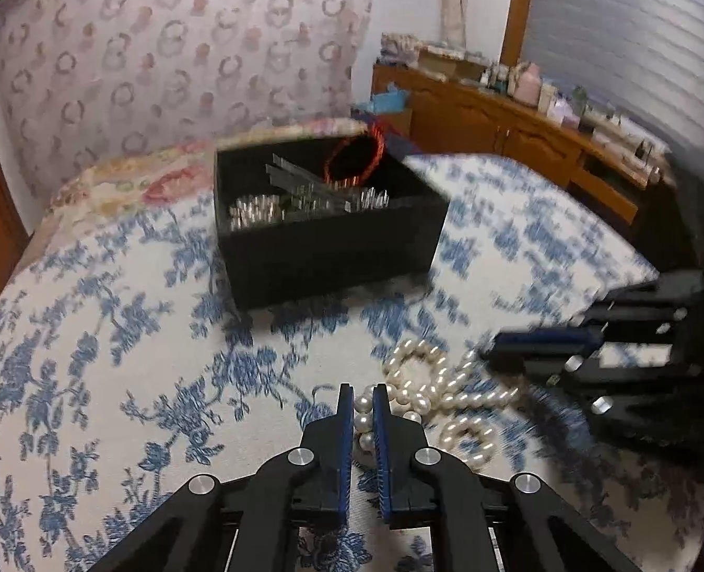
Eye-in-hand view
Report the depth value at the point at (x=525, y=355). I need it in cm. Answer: 14.2 cm
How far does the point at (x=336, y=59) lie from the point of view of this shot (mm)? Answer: 1713 mm
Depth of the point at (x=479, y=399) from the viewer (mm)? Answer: 144 mm
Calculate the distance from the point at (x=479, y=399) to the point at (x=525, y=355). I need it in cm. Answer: 3.2 cm
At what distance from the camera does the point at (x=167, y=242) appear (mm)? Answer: 226 mm
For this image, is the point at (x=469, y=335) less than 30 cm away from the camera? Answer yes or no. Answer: yes
